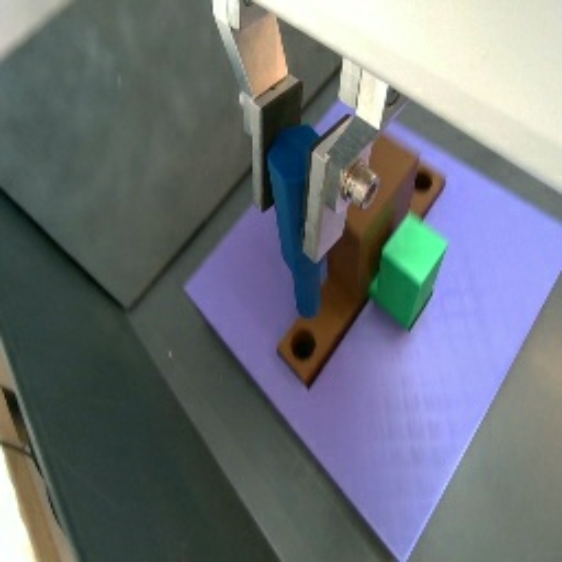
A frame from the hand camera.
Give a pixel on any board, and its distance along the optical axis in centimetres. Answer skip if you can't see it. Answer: (437, 440), 22.7 cm
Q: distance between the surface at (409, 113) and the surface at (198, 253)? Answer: 27.9 cm
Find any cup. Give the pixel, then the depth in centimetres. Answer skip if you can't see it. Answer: skip
